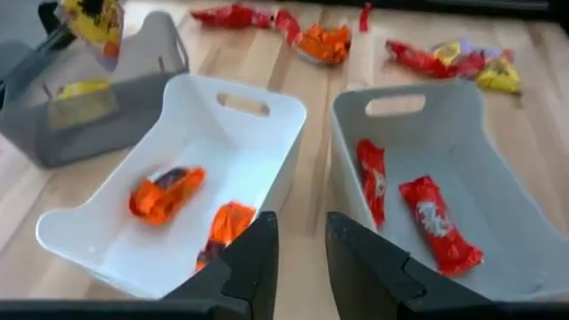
1. is the spot at pixel x=520, y=274 closer than 0.4 m to the camera
Yes
2. Find the distance between the spot at pixel x=548, y=120 and the camera. Use m. Number only.
0.418
3. depth of the spot at pixel x=353, y=285
Use m. Number only.
0.079
4. Depth reading at the spot at pixel x=430, y=13? Use m. Number only.
0.581
